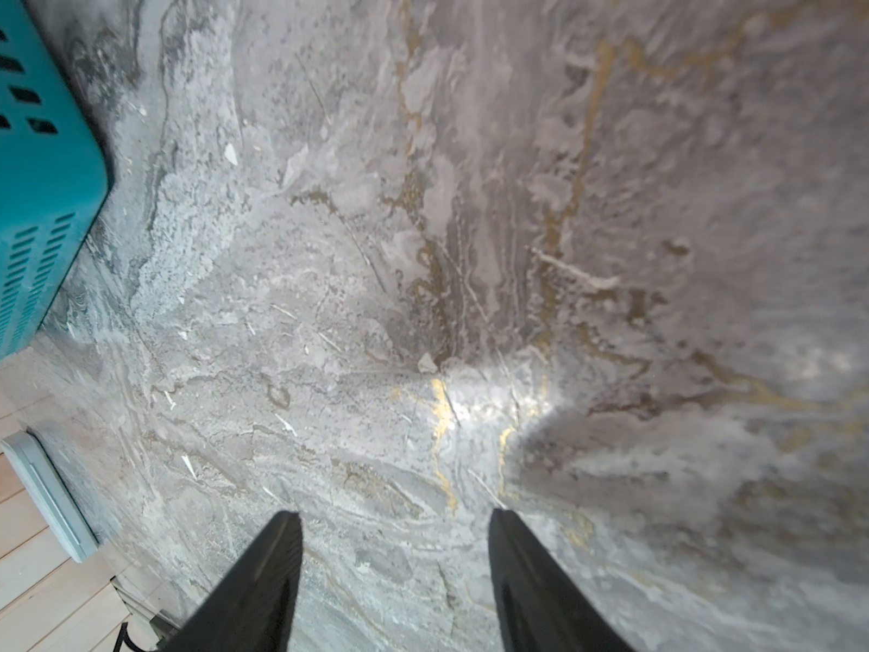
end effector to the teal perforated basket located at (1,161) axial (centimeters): 6.8
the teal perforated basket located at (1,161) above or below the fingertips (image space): above
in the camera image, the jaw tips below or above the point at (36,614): above
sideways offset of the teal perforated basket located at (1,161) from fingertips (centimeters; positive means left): 13.6
